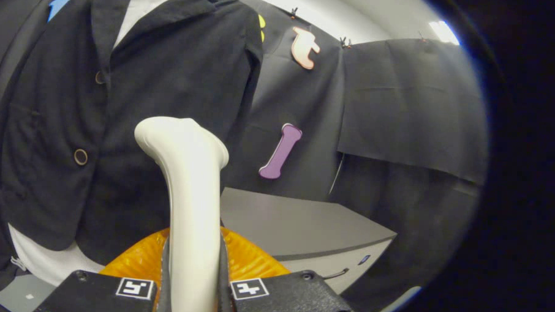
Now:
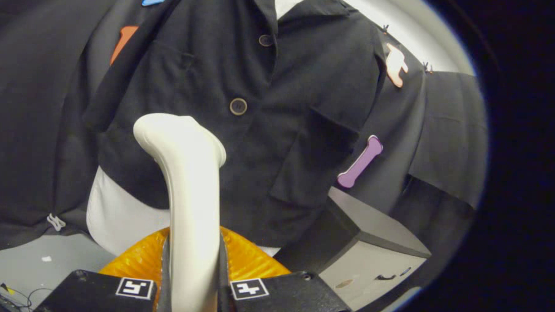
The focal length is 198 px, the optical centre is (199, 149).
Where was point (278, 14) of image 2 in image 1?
[117, 41]
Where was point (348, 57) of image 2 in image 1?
[206, 65]
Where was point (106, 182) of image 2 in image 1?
[15, 231]
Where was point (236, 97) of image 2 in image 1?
[77, 148]
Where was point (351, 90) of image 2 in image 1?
[208, 105]
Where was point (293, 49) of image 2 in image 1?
[132, 77]
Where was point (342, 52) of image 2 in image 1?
[197, 62]
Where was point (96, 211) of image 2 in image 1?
[24, 257]
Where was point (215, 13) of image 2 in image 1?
[58, 56]
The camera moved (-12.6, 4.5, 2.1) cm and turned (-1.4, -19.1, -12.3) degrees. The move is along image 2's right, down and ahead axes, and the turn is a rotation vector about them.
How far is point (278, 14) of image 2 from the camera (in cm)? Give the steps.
In image 1: (117, 41)
Lens distortion: too large to triangulate
Depth ≈ 22.8 cm
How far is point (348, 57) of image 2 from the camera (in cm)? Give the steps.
In image 1: (206, 65)
Lens distortion: too large to triangulate
Depth ≈ 22.4 cm
